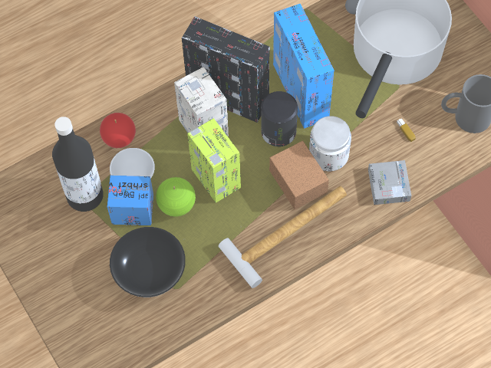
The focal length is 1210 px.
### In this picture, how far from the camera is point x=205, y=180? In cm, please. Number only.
244

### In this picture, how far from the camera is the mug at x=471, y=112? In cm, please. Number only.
246

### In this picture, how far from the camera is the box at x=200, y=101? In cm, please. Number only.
239

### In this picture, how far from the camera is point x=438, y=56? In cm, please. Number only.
255

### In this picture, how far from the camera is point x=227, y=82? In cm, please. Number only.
246

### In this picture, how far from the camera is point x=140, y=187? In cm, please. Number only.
239

